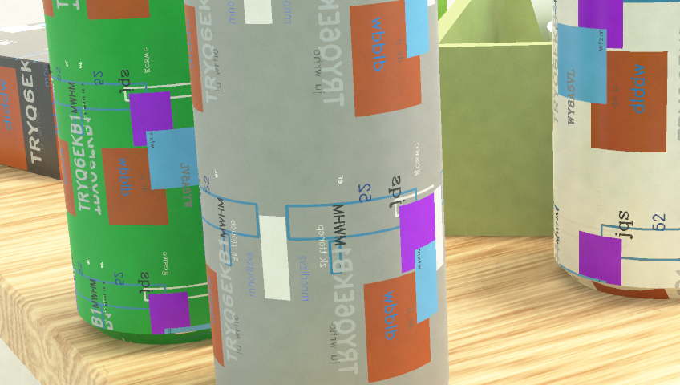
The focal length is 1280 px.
The actual distance between the spot at pixel x=65, y=3 and the spot at pixel x=657, y=196 is close to 0.20m.
Along the viewing axis, the spot at pixel x=473, y=239 lies beyond the spot at pixel x=65, y=3 by 0.12m.
The distance from the camera to the spot at pixel x=76, y=103 is 0.39m.
The camera is separated from the spot at pixel x=46, y=224 by 0.55m.
The distance between the lens and the spot at pixel x=617, y=192 is 0.42m.
